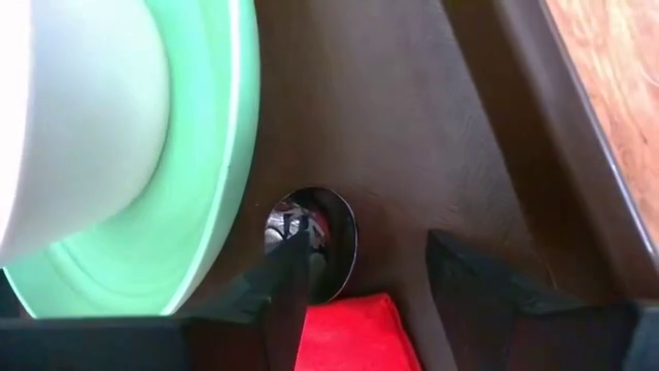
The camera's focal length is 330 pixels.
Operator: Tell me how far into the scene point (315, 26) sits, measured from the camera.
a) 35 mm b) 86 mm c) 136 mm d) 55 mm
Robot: c)
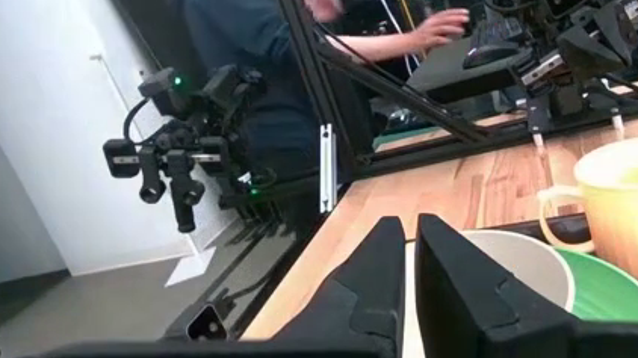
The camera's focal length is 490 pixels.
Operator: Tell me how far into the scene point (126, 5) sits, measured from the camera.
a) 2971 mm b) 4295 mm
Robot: a)
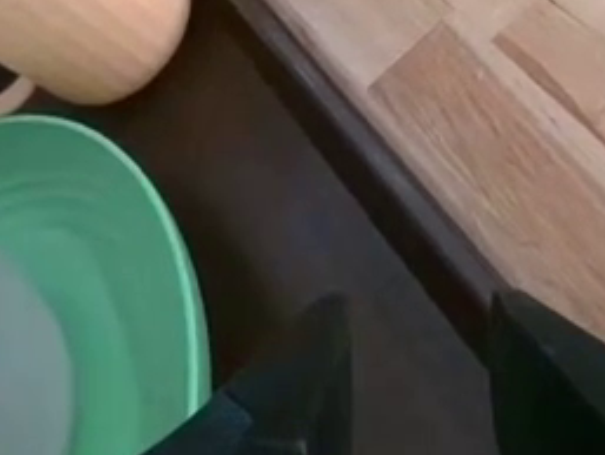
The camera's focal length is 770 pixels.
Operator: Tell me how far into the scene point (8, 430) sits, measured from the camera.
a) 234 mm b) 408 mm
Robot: a)
